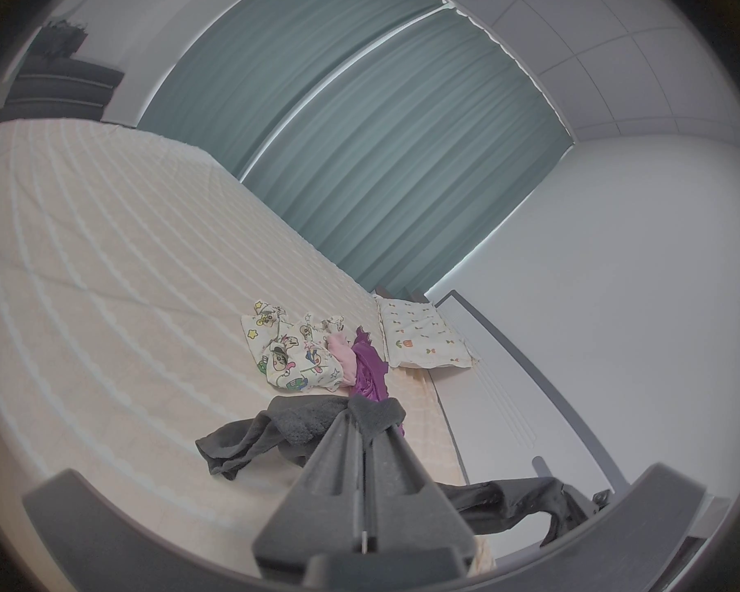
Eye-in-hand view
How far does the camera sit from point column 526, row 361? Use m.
0.732 m
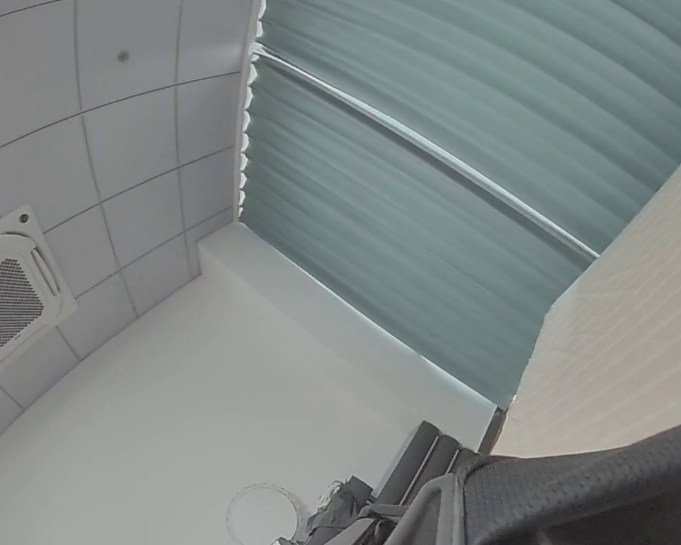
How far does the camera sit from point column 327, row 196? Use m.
2.609 m
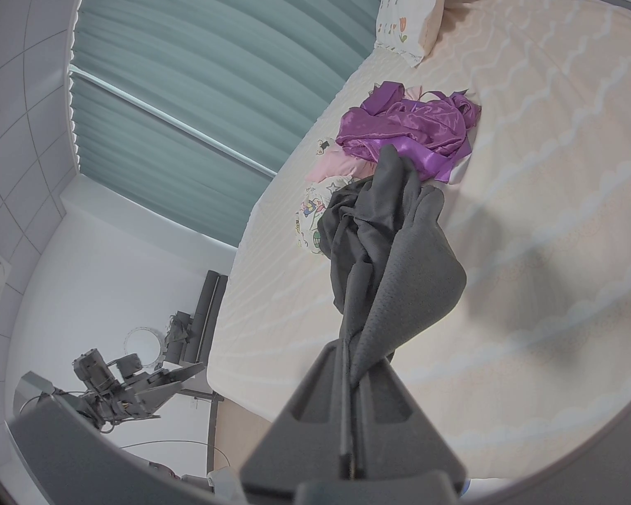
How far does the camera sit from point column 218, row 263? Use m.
2.944 m
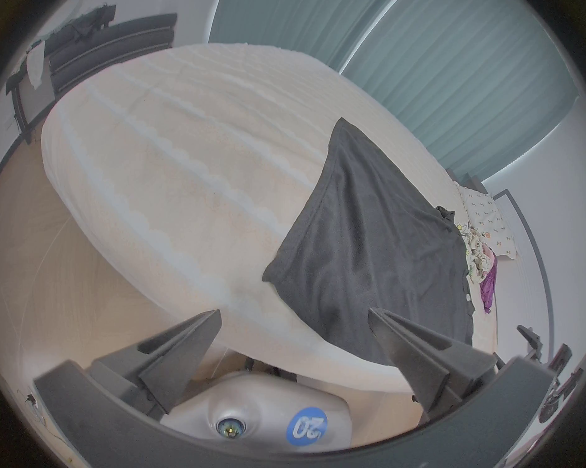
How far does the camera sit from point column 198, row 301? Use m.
0.104 m
